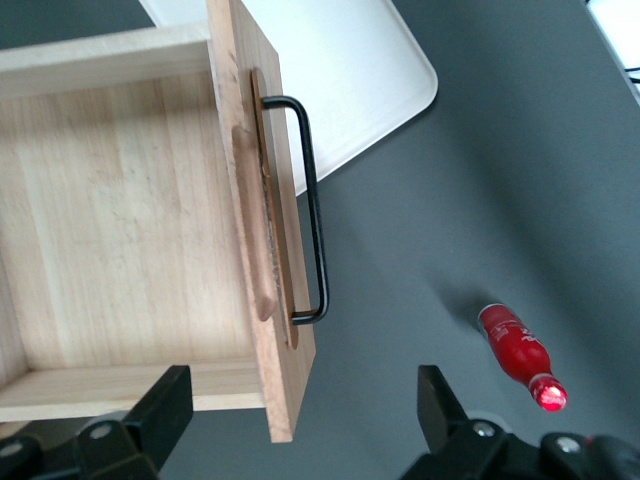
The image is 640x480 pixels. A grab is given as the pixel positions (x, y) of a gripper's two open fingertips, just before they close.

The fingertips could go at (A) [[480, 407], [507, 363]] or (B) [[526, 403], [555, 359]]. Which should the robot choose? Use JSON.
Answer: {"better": "B", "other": "misses"}

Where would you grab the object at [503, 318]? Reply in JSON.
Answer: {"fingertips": [[526, 405], [552, 357]]}

